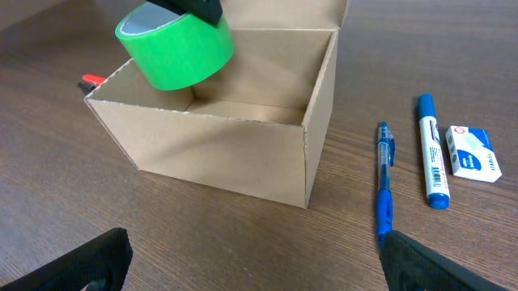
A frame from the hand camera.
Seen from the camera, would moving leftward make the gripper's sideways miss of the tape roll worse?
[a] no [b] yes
[a] no
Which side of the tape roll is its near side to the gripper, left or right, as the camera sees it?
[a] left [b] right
[b] right
